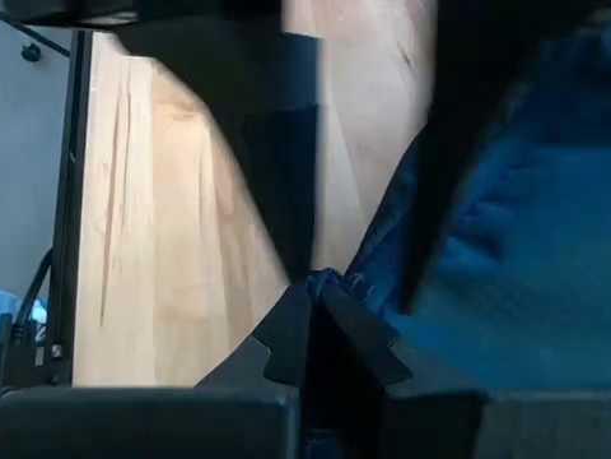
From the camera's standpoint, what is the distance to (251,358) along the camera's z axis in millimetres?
65

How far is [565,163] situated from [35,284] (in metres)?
0.31

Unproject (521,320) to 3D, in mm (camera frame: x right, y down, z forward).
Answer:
(100, 43, 199)

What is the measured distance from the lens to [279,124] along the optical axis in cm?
10.1

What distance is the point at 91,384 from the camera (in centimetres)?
23.0

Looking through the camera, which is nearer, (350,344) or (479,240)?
(350,344)

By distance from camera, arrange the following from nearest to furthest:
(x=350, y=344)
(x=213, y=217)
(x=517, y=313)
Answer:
1. (x=350, y=344)
2. (x=517, y=313)
3. (x=213, y=217)

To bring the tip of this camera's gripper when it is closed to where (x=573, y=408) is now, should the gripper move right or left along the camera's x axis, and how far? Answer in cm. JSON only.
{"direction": "right", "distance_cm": 2.0}

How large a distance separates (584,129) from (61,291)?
322mm

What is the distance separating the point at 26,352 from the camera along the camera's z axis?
21.1cm

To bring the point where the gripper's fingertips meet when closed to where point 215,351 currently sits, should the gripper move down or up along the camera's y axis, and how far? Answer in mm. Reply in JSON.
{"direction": "down", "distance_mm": 50}

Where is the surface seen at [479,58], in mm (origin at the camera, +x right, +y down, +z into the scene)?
(30, -29, 73)

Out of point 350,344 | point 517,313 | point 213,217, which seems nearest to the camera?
point 350,344

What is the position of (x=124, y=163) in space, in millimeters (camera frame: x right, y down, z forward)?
(-131, -47, 288)

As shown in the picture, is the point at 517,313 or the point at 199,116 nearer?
the point at 517,313

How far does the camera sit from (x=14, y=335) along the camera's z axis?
210mm

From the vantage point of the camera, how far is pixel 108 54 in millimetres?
334

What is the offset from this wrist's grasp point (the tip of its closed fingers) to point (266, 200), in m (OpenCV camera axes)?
(-0.012, -0.026, -0.008)

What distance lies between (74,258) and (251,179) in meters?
0.22

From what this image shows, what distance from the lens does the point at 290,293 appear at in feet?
0.32

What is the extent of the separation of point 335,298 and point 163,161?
22.8cm

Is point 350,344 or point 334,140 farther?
point 334,140

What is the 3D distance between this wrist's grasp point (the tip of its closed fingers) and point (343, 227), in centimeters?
14.8

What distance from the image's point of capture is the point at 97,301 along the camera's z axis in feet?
0.82

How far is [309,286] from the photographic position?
103 millimetres

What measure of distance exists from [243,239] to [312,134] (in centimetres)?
15.1

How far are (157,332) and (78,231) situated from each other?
0.310 feet
